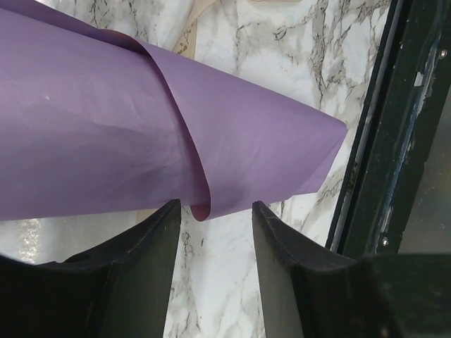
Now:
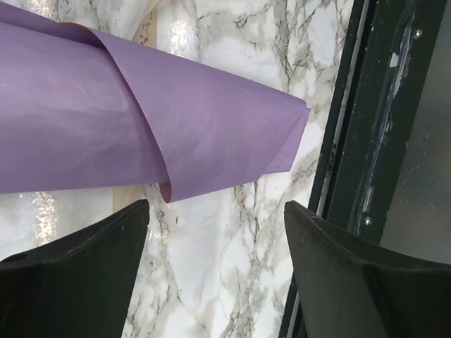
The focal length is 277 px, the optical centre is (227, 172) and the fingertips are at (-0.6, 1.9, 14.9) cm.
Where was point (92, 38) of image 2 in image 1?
[137, 46]
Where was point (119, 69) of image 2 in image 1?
[166, 81]
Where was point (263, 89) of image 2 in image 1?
[305, 110]
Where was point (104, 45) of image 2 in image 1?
[150, 55]
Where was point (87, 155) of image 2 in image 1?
[129, 176]
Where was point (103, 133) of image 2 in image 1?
[148, 152]
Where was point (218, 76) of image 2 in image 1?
[260, 93]
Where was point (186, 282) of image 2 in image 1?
[206, 309]
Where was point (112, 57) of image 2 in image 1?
[158, 68]
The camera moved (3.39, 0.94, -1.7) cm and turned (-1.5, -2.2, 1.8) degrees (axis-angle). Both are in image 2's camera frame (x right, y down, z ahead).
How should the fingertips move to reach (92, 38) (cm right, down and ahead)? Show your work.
Match in image 1: (137, 46)
Lens distortion: small
With the camera's turn undone = (137, 46) rotated by (1.5, 2.2, -1.8) degrees = (144, 41)
Shift in x = 144 - 92 = 52 px
Pixels from centre = 144 - 227 = -83 px
Depth = (focal length * move right - pixels from centre * move ahead) / shift = (277 * 3.39 - (-83) * (-1.7)) / 52 = (939.03 - 141.1) / 52 = 797.93 / 52 = 15.3 cm
Right of the camera = (x - centre x) * depth / focal length = (92 - 227) * 15.3 / 277 = -7.5 cm
Down from the camera = (y - centre y) * depth / focal length = (38 - 172) * 15.3 / 277 = -7.4 cm
Offset = (right, down, depth) - fingertips = (-7.5, -7.4, 15.3) - (-0.6, 1.9, 14.9) = (-6.9, -9.3, 0.4) cm
Between the fingers? no
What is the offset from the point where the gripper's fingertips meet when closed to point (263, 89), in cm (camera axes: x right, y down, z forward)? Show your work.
Match in image 1: (305, 110)
Lens distortion: small
With the camera's turn undone = (305, 110) rotated by (1.5, 2.2, -1.8) degrees = (315, 99)
Shift in x = 315 - 263 = 52 px
Pixels from centre = 315 - 227 = 88 px
Depth = (focal length * move right - pixels from centre * move ahead) / shift = (277 * 3.39 - 88 * (-1.7)) / 52 = (939.03 - (-149.6)) / 52 = 1088.63 / 52 = 20.9 cm
Right of the camera = (x - centre x) * depth / focal length = (263 - 227) * 20.9 / 277 = 2.7 cm
Down from the camera = (y - centre y) * depth / focal length = (89 - 172) * 20.9 / 277 = -6.3 cm
Offset = (right, down, depth) - fingertips = (2.7, -6.3, 20.9) - (-0.6, 1.9, 14.9) = (3.3, -8.2, 6.0) cm
Between the fingers? no
